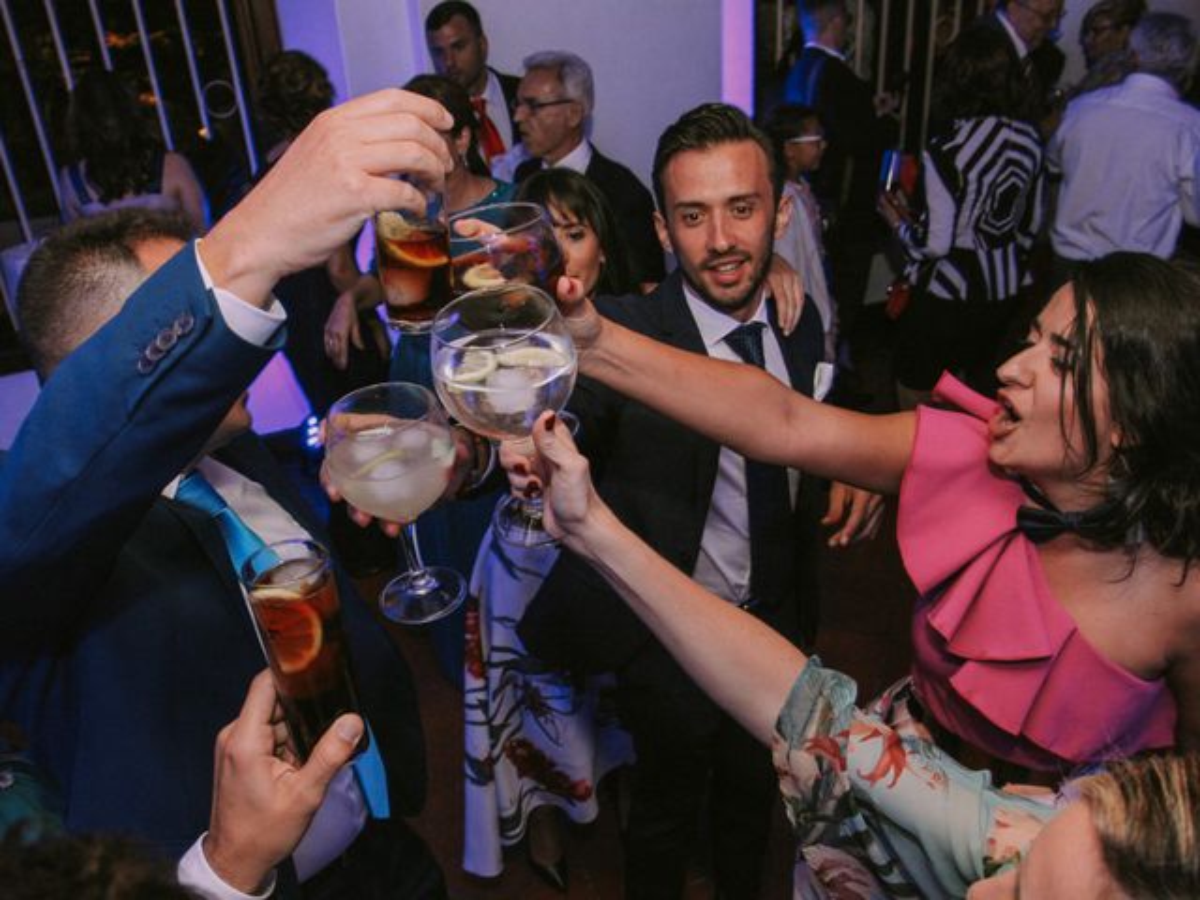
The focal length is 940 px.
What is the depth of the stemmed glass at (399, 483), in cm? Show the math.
Edges: (372, 384), (439, 620)
Physical span ≈ 39.2 cm
Span in the image = √((439 - 372)² + (620 - 384)²) = 245 px
Distance from the camera = focal length × physical span / span in the image = 940 × 39.2 / 245 = 150.4 cm
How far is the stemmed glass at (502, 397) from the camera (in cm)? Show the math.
Edges: (442, 309), (550, 540)
Physical span ≈ 33.5 cm
Span in the image = √((550 - 442)² + (540 - 309)²) = 255 px
Distance from the camera = focal length × physical span / span in the image = 940 × 33.5 / 255 = 123.5 cm
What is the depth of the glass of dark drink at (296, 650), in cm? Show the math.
Edges: (312, 543), (301, 760)
Physical span ≈ 26.0 cm
Span in the image = √((312 - 301)² + (760 - 543)²) = 217 px
Distance from the camera = focal length × physical span / span in the image = 940 × 26.0 / 217 = 112.6 cm
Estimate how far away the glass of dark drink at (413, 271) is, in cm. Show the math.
Edges: (409, 211), (418, 332)
Physical span ≈ 17.0 cm
Span in the image = √((418 - 409)² + (332 - 211)²) = 121 px
Distance from the camera = focal length × physical span / span in the image = 940 × 17.0 / 121 = 132.1 cm
